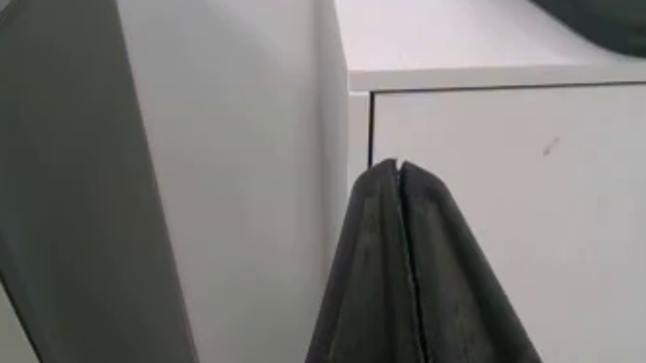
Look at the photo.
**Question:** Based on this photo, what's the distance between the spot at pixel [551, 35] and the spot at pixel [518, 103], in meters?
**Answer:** ~0.034 m

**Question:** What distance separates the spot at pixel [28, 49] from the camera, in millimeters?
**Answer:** I'd estimate 303 mm.

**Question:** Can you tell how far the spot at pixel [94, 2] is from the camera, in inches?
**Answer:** About 15.8 in.

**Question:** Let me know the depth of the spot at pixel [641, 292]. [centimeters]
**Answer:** Close to 31.1 cm.

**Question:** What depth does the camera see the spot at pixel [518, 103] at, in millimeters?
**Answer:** The spot at pixel [518, 103] sits about 240 mm away.

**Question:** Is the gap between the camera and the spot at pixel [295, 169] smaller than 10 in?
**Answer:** no

